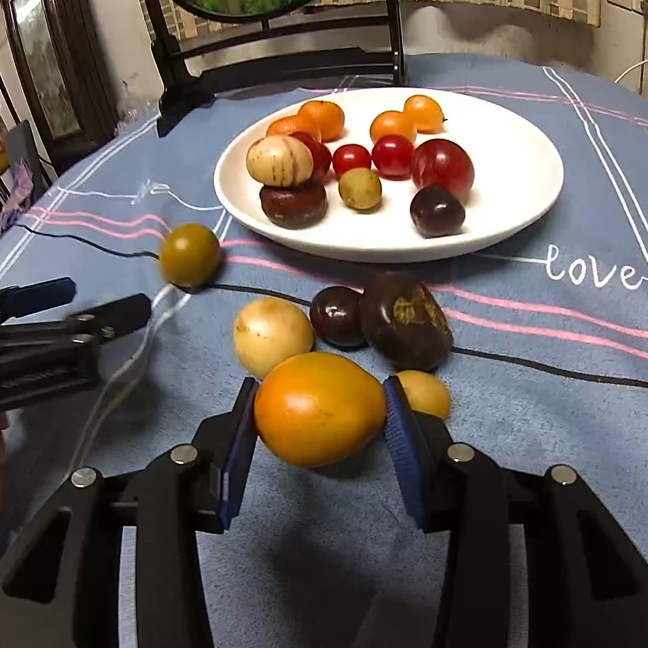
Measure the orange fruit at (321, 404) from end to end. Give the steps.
True size: about 3.9 cm
Edge pixels: (273, 454), (360, 366)
Apparent size = sqrt((360 - 273)^2 + (454 - 366)^2) = 124 px
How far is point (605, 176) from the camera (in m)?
0.213
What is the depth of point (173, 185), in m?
0.312
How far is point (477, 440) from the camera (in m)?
0.128
